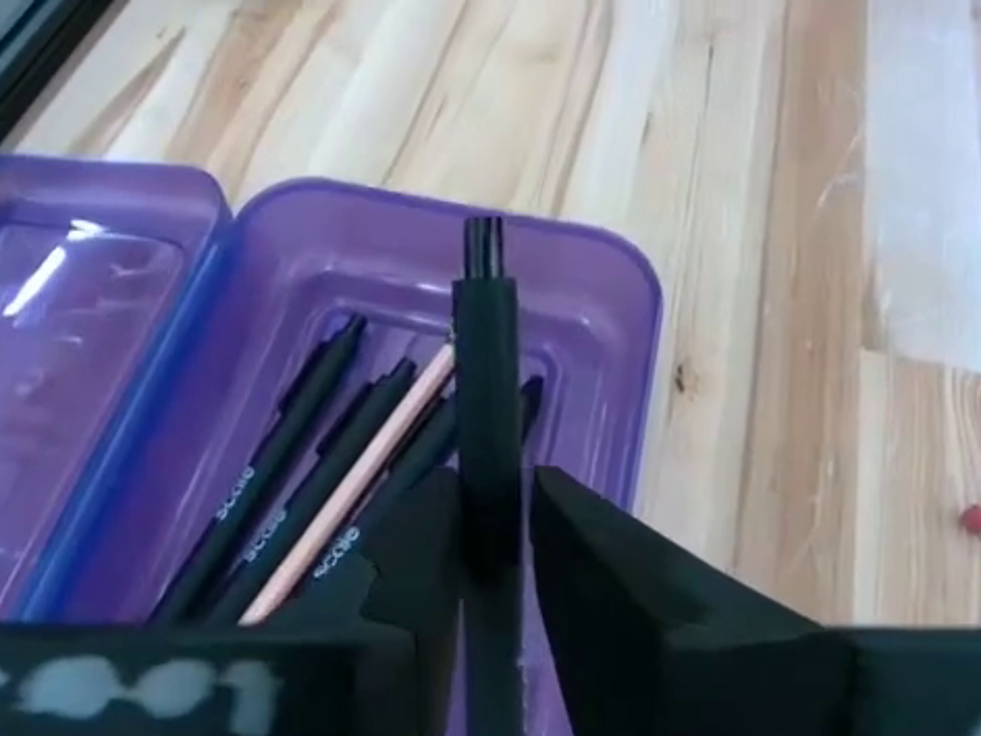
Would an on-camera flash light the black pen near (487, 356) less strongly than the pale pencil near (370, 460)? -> No.
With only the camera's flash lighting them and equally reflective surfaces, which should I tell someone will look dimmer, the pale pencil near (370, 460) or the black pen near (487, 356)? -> The pale pencil.
